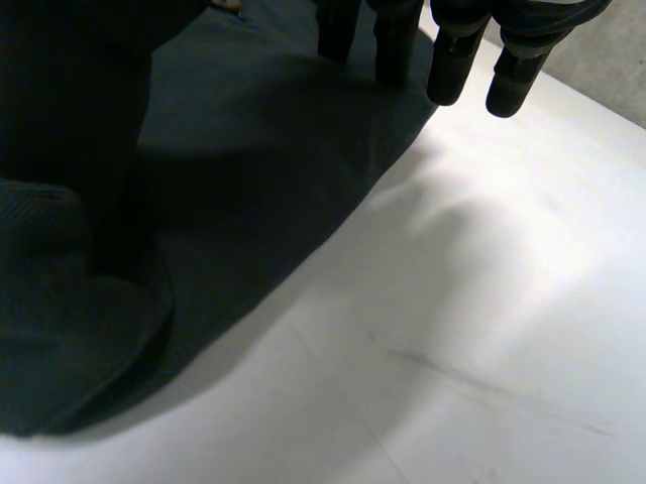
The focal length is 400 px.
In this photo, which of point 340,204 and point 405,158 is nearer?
point 340,204

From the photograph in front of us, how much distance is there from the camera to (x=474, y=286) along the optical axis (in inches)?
6.63

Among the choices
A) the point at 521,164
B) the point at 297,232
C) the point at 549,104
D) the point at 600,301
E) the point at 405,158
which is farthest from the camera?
the point at 549,104

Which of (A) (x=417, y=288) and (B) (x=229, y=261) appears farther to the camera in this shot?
(A) (x=417, y=288)

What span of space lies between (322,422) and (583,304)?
0.14 metres

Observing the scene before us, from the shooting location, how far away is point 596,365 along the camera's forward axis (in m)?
0.15

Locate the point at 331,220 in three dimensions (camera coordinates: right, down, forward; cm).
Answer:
(0.5, -0.8, 16.6)

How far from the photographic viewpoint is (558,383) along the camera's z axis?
0.14 meters

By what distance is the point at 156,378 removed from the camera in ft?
0.35

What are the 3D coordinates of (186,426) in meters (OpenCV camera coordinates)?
(-0.034, 0.048, 0.101)

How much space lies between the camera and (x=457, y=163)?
0.24m

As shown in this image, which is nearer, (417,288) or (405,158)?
(417,288)

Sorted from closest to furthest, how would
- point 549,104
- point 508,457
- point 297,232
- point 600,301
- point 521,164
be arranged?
point 508,457, point 297,232, point 600,301, point 521,164, point 549,104

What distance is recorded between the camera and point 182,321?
0.378ft

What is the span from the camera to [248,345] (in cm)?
12.1

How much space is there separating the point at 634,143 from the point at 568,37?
0.19 metres

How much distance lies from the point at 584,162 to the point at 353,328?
0.28m

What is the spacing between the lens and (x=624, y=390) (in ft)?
0.49

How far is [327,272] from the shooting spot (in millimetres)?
151

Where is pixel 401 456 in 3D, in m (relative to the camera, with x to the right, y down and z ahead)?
(0.023, 0.061, 0.110)

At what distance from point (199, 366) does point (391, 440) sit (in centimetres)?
5.8

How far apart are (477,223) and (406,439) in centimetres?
12.5

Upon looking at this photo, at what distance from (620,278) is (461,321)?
0.12 m
